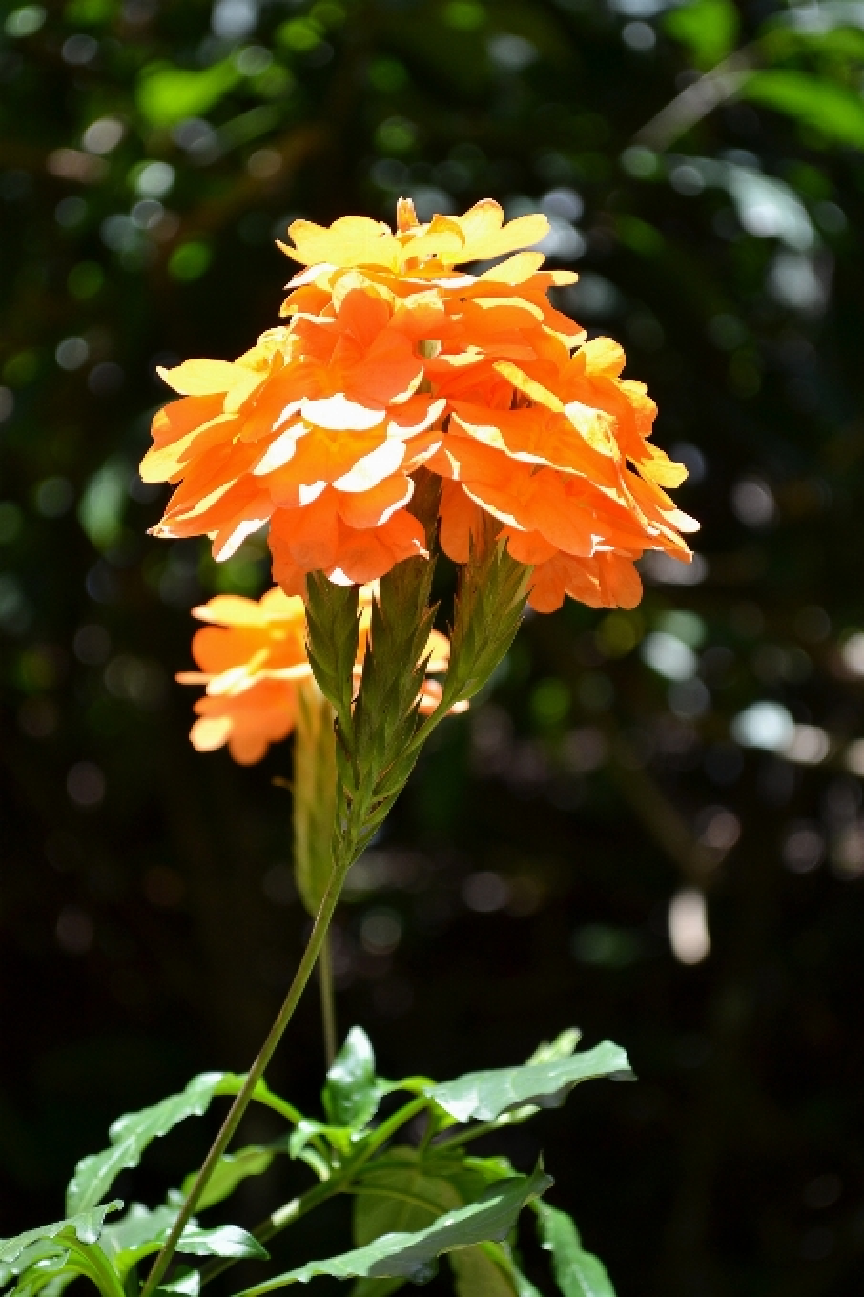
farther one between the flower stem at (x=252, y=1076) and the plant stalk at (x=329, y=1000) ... The plant stalk
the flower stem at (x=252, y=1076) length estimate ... 75 mm
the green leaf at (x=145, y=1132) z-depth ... 388 mm
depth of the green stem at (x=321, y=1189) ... 370 mm
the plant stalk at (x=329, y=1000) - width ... 3 mm
